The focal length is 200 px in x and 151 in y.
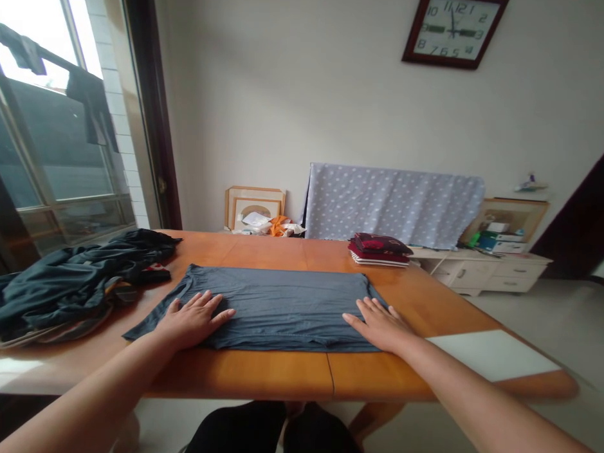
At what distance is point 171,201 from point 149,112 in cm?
69.2

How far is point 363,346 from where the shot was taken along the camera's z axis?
0.380 m

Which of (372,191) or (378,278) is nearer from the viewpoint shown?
(378,278)

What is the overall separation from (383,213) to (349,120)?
873 millimetres

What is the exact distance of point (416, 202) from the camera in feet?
5.364

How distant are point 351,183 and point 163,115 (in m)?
1.282

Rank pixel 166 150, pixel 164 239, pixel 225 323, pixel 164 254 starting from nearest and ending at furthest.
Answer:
pixel 225 323 < pixel 164 254 < pixel 164 239 < pixel 166 150

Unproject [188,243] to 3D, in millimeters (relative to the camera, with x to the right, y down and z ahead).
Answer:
(-484, 96, 846)

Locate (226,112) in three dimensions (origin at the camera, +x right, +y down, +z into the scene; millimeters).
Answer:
(-478, -959, 1332)

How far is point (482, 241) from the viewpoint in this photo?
1993 millimetres

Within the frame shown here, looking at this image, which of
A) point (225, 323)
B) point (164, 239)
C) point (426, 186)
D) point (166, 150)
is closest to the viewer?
point (225, 323)

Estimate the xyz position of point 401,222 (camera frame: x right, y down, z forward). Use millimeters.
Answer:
(792, -37, 1678)

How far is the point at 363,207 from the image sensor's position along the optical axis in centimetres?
158.3

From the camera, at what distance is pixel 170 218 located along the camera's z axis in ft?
4.927

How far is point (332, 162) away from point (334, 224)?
58.8 cm

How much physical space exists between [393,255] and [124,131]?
5.707 feet

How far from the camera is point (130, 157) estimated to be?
4.202 ft

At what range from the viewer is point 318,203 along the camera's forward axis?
1.507m

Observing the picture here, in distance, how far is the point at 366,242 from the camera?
2.503 feet

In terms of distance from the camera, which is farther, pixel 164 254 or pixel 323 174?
pixel 323 174

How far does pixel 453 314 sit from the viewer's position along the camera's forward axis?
0.514 meters

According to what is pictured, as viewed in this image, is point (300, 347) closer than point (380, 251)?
Yes

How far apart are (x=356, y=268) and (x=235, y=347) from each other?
0.530 metres
